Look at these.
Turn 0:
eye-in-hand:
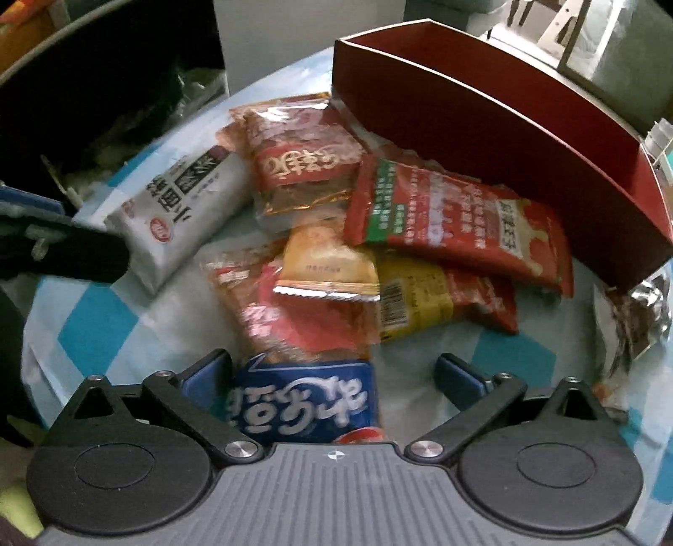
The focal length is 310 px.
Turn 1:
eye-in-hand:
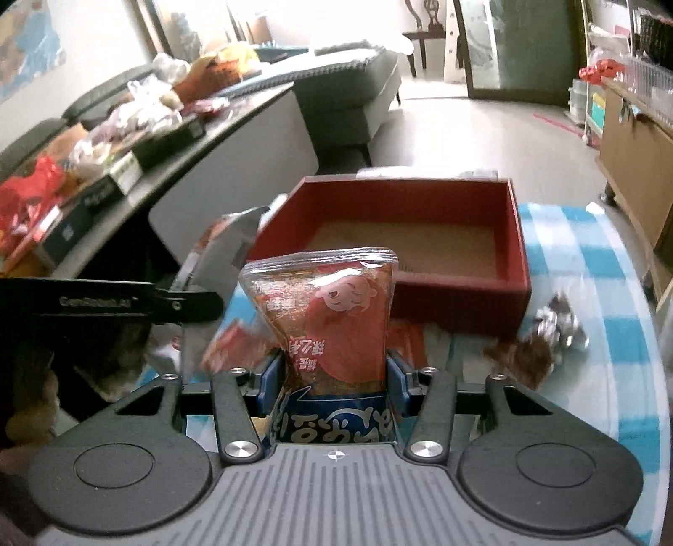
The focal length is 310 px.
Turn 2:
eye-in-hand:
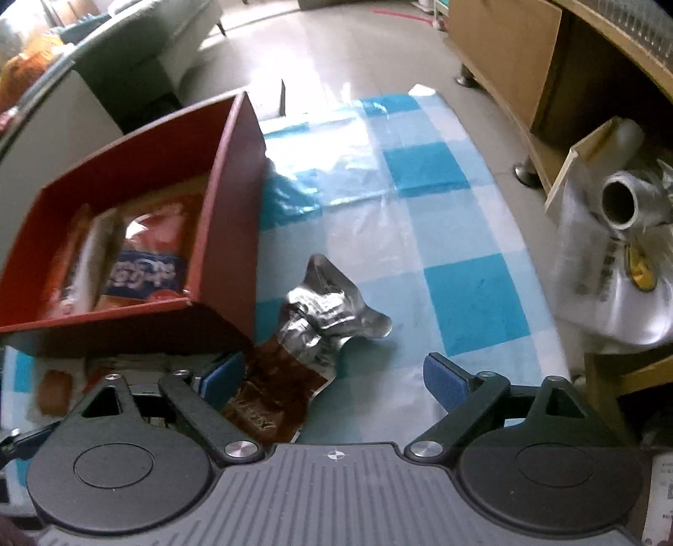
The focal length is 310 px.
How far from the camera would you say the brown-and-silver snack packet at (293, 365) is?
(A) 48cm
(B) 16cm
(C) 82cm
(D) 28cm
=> B
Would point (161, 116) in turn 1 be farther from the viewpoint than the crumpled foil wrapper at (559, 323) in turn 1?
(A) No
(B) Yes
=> B
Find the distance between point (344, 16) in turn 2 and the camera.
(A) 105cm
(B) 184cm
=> A
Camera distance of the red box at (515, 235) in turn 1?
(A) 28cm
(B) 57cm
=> A
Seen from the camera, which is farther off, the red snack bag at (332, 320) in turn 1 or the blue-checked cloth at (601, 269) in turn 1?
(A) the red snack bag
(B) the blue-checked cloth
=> B
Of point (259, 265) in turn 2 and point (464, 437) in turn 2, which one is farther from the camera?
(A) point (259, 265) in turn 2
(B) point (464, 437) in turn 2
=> A
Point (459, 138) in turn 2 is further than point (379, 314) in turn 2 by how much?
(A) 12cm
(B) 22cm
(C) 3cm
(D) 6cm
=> D
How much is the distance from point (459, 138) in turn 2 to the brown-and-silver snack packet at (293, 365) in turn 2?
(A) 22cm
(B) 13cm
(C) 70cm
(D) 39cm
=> A
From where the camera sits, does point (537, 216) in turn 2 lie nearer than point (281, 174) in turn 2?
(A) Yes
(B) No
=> B
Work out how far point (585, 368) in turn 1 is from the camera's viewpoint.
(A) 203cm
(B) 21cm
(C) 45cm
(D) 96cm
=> B
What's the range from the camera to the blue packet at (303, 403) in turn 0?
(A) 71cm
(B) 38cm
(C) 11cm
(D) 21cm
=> C
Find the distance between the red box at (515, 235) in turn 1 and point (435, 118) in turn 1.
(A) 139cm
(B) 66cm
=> A
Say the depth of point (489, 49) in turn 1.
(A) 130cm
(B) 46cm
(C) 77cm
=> A
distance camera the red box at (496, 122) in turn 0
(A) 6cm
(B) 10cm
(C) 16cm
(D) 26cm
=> C
